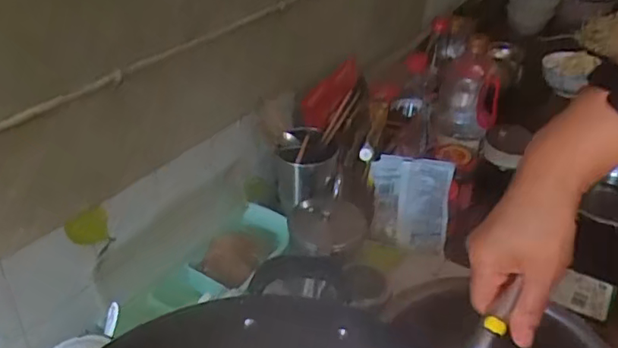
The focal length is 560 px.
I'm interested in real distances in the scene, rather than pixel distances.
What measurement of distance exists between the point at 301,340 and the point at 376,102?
0.50 meters

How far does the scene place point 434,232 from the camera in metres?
0.87

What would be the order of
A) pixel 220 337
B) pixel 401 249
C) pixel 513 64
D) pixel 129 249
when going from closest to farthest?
pixel 220 337 < pixel 129 249 < pixel 401 249 < pixel 513 64

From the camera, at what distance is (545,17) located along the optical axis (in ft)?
5.80

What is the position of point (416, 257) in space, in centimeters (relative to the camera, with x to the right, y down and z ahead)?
(16.3, 12.7, 85.0)

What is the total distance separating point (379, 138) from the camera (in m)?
0.96

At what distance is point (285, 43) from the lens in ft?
2.85

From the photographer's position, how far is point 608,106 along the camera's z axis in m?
0.40

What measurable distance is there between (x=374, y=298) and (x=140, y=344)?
0.26 metres

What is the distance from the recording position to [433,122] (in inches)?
39.38

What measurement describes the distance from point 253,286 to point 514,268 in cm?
25.0

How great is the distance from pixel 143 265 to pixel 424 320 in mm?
354

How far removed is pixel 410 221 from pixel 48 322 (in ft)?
1.65

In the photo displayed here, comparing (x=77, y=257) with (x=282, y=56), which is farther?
(x=282, y=56)

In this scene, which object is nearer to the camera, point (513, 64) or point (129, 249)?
point (129, 249)

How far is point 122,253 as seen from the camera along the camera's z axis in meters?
0.68

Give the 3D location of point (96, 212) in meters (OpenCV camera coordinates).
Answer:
(-0.238, 0.043, 0.628)

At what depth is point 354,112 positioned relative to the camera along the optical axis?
0.92m

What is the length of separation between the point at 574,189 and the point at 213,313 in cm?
32.5

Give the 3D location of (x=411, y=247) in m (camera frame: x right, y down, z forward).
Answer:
(0.156, 0.111, 0.850)

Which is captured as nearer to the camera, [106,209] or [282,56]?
[106,209]

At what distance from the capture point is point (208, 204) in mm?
781

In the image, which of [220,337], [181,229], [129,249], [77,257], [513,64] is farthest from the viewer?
[513,64]
